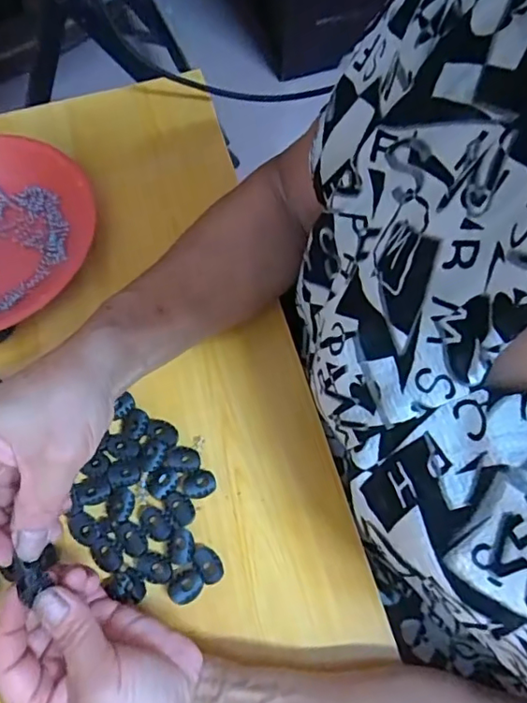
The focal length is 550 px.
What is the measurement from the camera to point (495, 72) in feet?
0.693

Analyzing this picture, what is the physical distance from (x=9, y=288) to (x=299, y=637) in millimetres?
324

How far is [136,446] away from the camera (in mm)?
369

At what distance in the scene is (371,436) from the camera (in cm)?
27.4

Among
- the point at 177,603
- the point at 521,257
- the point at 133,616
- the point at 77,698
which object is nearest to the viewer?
the point at 521,257

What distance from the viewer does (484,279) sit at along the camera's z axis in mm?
225

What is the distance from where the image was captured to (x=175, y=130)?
495 mm

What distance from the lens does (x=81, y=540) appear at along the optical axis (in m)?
0.345

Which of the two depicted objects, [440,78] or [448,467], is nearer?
[440,78]

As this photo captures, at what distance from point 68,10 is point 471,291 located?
131.7 cm

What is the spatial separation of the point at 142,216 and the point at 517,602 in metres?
0.368

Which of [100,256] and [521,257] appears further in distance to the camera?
[100,256]

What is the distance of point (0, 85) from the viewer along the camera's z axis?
1.251 m

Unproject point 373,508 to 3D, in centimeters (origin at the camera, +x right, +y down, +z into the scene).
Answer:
(5.3, 7.8, 28.7)

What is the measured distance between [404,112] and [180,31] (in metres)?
1.299

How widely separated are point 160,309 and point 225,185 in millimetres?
208

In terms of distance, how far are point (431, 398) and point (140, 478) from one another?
0.203 meters

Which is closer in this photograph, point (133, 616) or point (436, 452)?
point (436, 452)

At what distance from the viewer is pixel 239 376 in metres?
0.397

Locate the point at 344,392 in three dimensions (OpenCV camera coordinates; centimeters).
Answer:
(3.9, 2.0, 28.5)

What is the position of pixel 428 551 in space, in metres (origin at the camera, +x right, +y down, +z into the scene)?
(0.072, 0.089, 0.260)

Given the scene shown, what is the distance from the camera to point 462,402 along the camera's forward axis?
0.239 metres

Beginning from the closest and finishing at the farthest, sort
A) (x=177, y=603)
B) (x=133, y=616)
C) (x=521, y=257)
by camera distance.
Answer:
1. (x=521, y=257)
2. (x=133, y=616)
3. (x=177, y=603)
